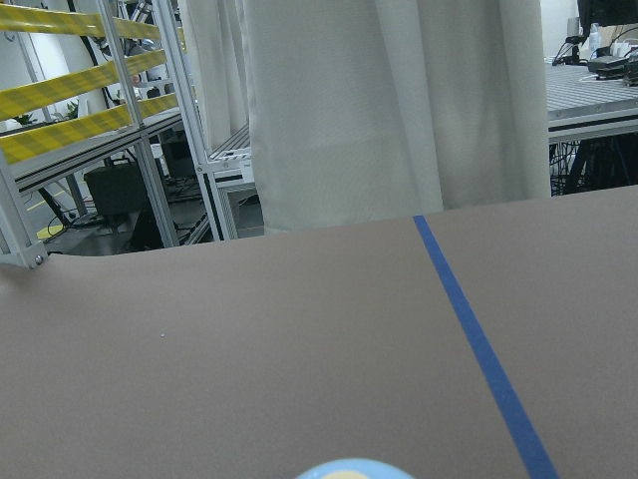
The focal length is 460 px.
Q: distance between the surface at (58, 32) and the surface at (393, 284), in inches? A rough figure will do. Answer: 74
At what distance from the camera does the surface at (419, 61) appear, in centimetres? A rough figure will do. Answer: 85
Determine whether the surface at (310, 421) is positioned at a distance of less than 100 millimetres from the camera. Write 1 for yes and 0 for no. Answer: 0
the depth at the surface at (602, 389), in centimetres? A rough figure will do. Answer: 21
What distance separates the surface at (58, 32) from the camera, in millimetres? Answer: 1702
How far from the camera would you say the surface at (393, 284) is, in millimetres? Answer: 332
